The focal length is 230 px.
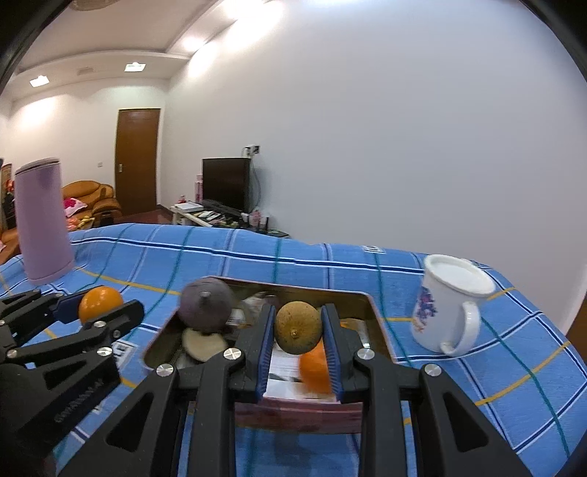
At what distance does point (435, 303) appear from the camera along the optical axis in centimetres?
21.0

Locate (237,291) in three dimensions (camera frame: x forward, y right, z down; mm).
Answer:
(263, -70, 47)

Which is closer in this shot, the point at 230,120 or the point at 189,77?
the point at 230,120

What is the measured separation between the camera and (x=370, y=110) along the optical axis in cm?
105.9

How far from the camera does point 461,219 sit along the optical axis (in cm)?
89.1

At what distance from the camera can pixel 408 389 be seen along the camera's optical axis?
0.204ft

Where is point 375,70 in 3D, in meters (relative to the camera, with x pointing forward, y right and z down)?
(0.947, 0.474, -1.082)

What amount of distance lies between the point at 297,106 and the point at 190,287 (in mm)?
1613

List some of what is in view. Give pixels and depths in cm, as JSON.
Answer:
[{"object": "dull olive-brown fruit", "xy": [298, 327], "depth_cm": 10.6}]

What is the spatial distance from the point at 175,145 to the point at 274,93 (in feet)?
7.69

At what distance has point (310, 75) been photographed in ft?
4.05

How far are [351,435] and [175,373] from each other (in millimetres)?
150

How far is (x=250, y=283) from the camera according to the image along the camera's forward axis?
257mm

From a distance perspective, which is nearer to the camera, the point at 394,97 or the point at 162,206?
the point at 394,97

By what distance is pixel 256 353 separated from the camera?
0.08m

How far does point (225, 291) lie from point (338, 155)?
1300 mm

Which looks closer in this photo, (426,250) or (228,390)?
(228,390)

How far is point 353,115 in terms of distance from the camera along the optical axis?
44.87 inches
